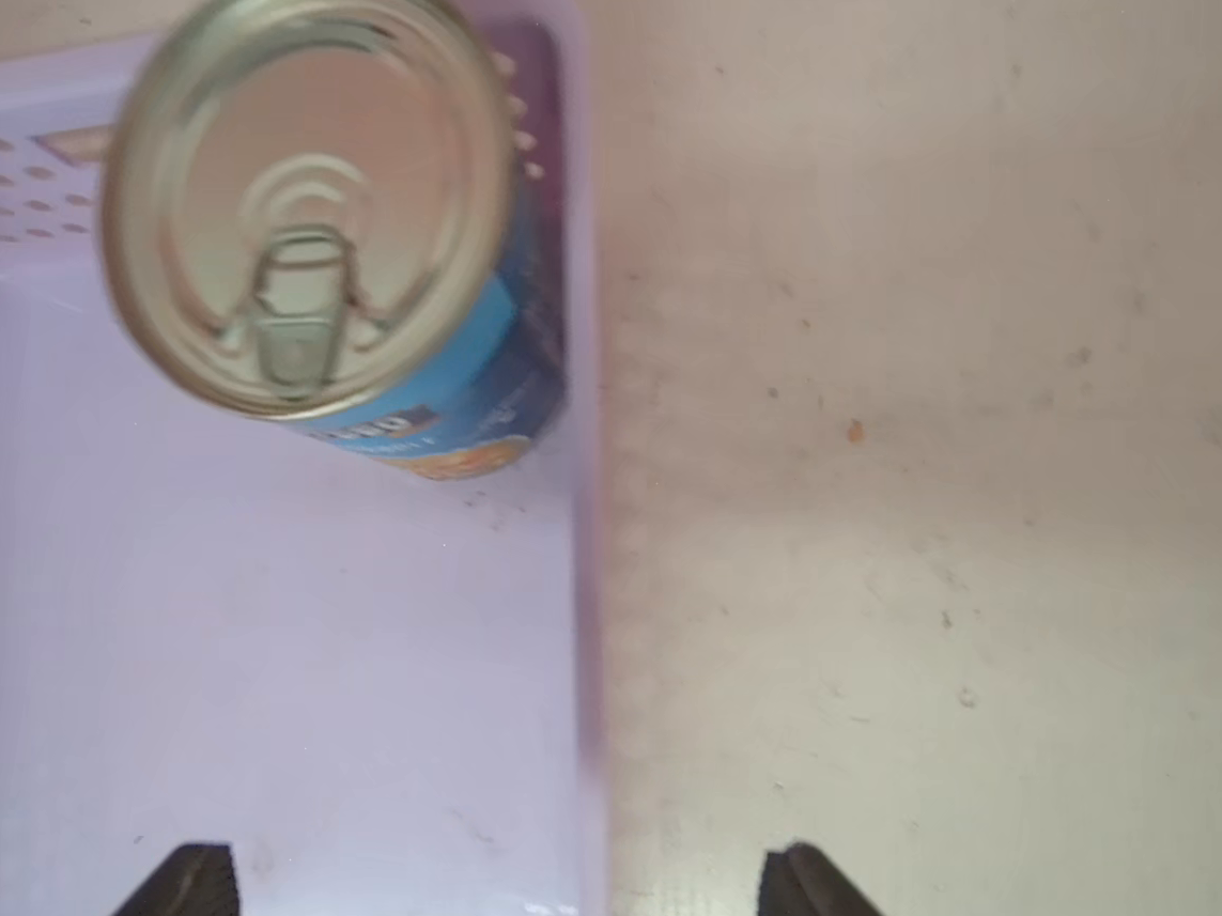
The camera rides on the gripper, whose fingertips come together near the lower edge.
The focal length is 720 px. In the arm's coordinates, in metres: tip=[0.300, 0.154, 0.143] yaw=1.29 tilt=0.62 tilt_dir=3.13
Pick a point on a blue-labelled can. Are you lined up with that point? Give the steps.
Blue-labelled can: at (334, 282)
Where the gripper would land, going straight down: (569, 769)
Offset right in the picture ≈ -0.040 m
Offset up in the picture ≈ 0.092 m
Picture right, in the arm's axes = (cos(yaw), sin(yaw)) = (cos(1.29), sin(1.29)) = (0.277, 0.961)
Picture up, in the arm's axes = (-sin(yaw), cos(yaw)) = (-0.961, 0.277)
Move = offset right × picture right + offset up × picture up = -0.040 × (0.277, 0.961) + 0.092 × (-0.961, 0.277) = (-0.099, -0.013) m
New position = tip + move = (0.300, 0.154) + (-0.099, -0.013) = (0.201, 0.141) m
Length of the move = √((-0.099)² + (-0.013)²) = 0.100 m
Lined up (within 0.02 m)? 0.100 ≥ 0.02, so no
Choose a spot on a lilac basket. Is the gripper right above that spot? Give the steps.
Lilac basket: at (70, 625)
Where the gripper would land, going straight down: (569, 769)
Offset right in the picture ≈ -0.196 m
Offset up in the picture ≈ 0.023 m
Picture right, in the arm's axes = (cos(yaw), sin(yaw)) = (cos(1.29), sin(1.29)) = (0.277, 0.961)
Picture up, in the arm's axes = (-sin(yaw), cos(yaw)) = (-0.961, 0.277)
Move = offset right × picture right + offset up × picture up = -0.196 × (0.277, 0.961) + 0.023 × (-0.961, 0.277) = (-0.076, -0.182) m
New position = tip + move = (0.300, 0.154) + (-0.076, -0.182) = (0.224, -0.028) m
Length of the move = √((-0.076)² + (-0.182)²) = 0.197 m
Lined up (within 0.02 m)? 0.197 ≥ 0.02, so no
